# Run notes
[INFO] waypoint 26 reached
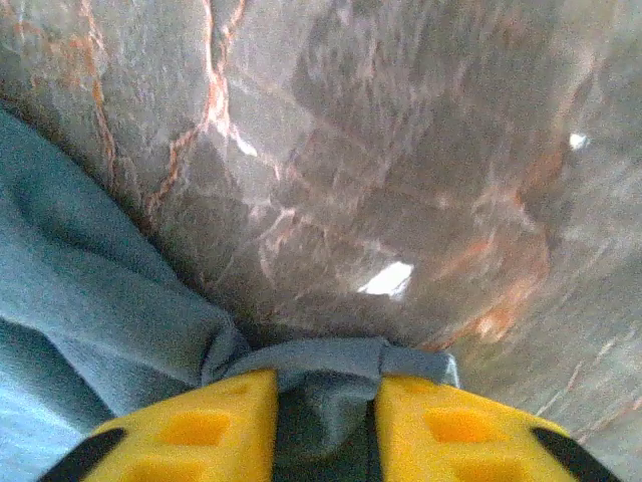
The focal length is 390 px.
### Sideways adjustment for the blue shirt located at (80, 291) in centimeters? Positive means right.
-4.8

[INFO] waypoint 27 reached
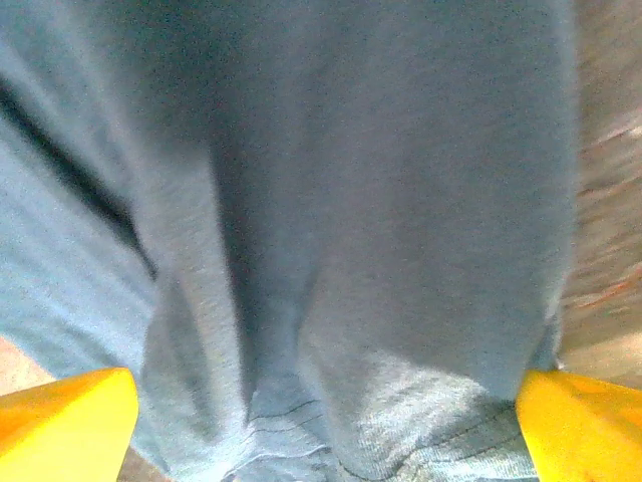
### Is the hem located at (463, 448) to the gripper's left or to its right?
right

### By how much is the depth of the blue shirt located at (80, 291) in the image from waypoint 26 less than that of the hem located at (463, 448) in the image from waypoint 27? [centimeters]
2.8

